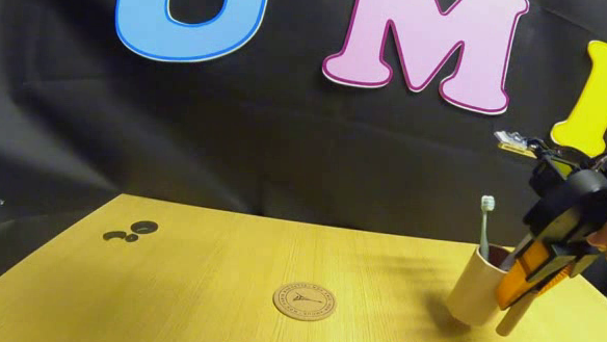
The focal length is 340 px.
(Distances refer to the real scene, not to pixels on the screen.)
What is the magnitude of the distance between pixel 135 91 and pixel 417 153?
1.806ft

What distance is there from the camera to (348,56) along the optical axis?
0.526m

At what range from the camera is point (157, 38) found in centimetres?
49.9

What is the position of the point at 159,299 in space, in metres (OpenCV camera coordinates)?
(-0.201, 0.194, 0.394)

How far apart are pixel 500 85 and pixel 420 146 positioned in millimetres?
212

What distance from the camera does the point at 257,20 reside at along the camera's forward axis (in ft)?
1.637

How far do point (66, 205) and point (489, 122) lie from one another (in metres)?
0.921

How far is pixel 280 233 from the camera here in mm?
652

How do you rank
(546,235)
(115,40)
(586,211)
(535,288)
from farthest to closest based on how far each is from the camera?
(115,40) → (535,288) → (546,235) → (586,211)

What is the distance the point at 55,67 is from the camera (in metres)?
0.500

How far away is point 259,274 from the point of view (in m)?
0.498

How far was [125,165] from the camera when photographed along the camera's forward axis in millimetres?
645

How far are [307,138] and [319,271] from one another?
0.271 metres

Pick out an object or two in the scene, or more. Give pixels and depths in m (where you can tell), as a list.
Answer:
- toothbrush (485, 208)
- cup (476, 288): 0.345 m
- round coaster (304, 301): 0.444 m

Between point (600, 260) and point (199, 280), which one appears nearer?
point (199, 280)

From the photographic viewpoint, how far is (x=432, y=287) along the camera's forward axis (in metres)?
0.509

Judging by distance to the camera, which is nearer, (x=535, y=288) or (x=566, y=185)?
(x=566, y=185)

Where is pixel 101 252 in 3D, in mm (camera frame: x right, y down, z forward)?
(-343, 144, 471)
